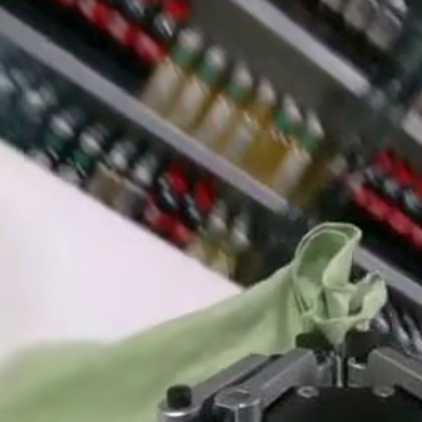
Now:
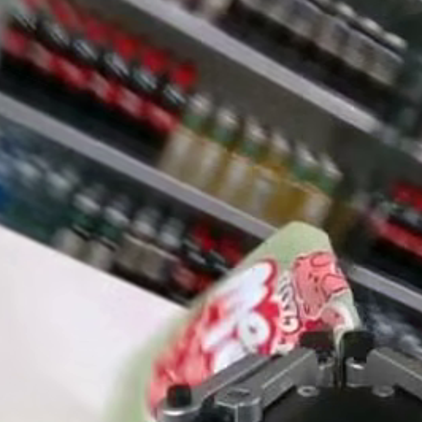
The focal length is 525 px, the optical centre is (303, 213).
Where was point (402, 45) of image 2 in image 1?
[404, 9]
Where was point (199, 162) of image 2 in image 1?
[182, 100]
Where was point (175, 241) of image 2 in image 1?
[148, 178]
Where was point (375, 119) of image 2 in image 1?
[366, 82]
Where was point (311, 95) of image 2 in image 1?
[306, 47]
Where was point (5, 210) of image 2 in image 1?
out of view
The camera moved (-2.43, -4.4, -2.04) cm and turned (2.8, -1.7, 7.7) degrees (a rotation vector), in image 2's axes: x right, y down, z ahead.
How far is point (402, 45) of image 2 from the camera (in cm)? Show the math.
In image 1: (404, 9)
Lens distortion: small
Corrected for the turn = (404, 9) rotated by (-2.8, 1.7, -7.7) degrees = (392, 24)
Shift in y = 24 − 45 = -21 px
Pixels from centre = 24 − 213 = -189 px
Depth = (focal length × move down − pixels from centre × move ahead) / shift = (525 × (-4.4) − (-189) × (-2.04)) / (-21) = (-2310 − 385.56) / (-21) = -2695.56 / (-21) = 128.4 cm
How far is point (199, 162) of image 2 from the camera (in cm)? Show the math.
In image 1: (182, 100)
Lens distortion: small
Corrected for the turn = (182, 100) rotated by (-2.8, 1.7, -7.7) degrees = (187, 143)
Shift in y = 143 − 162 = -19 px
Pixels from centre = 143 − 213 = -70 px
Depth = (focal length × move down − pixels from centre × move ahead) / shift = (525 × (-4.4) − (-70) × (-2.04)) / (-19) = (-2310 − 142.8) / (-19) = -2452.8 / (-19) = 129.1 cm
